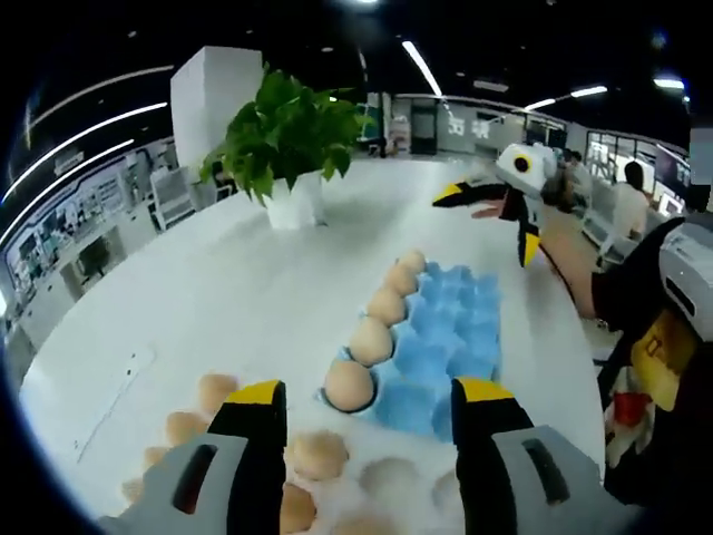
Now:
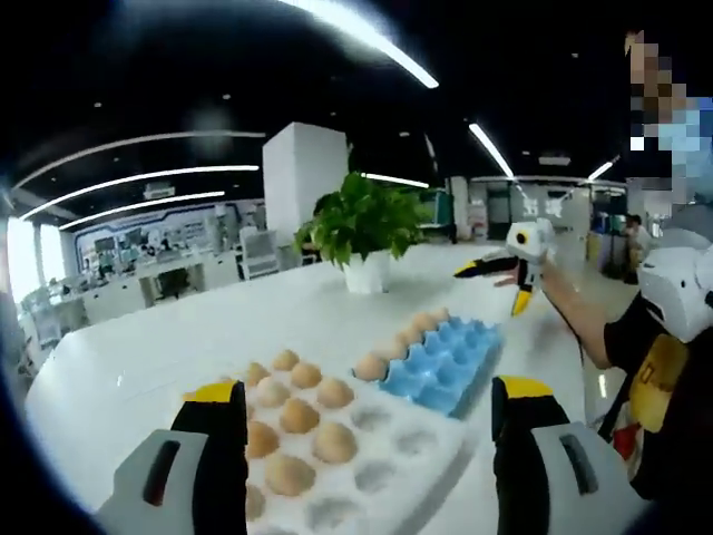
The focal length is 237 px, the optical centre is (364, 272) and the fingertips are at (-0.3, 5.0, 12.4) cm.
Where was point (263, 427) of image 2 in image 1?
out of view
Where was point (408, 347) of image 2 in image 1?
[390, 328]
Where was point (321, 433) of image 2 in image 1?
out of view
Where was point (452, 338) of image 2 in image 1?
[443, 303]
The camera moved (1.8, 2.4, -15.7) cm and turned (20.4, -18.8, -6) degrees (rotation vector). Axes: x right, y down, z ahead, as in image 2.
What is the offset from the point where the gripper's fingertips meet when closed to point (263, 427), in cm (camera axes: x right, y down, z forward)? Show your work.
Same point in image 1: out of view, so can't triangulate
Depth by eye: about 17.0 cm
Right of the camera: about -9.4 cm
Down from the camera: about 14.4 cm
Offset = (right, down, depth) - fingertips = (-9.4, 14.4, 17.0) - (-0.3, 5.0, 12.4) = (-9.1, 9.4, 4.6) cm
Between the fingers? no
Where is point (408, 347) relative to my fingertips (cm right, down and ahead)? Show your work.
Same point in image 1: (390, 328)
Lens distortion: small
With the camera's turn undone = (390, 328) rotated by (-20.4, 18.8, 6) degrees = (475, 451)
Disparity in y = 451 - 347 = 104 px
Pixels from centre = 451 - 272 = 179 px
Depth = (focal length * move down - pixels from centre * move ahead) / disparity = (237 * 2.4 - 179 * (-15.7)) / 104 = (568.8 - (-2810.3)) / 104 = 3379.1 / 104 = 32.5 cm
Right of the camera: about 6.3 cm
Down from the camera: about 10.8 cm
Offset = (right, down, depth) - fingertips = (6.3, 10.8, 32.5) - (-0.3, 5.0, 12.4) = (6.6, 5.8, 20.1) cm
Between the fingers? no
